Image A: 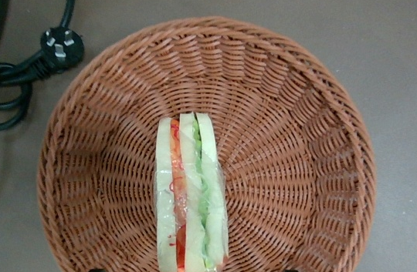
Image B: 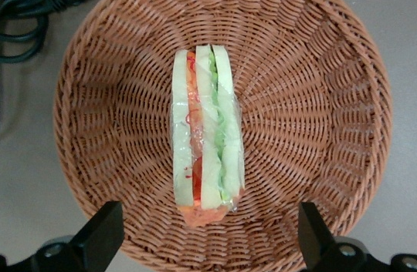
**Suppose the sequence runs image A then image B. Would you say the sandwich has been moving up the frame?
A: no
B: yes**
B: yes

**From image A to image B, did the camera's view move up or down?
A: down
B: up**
A: down

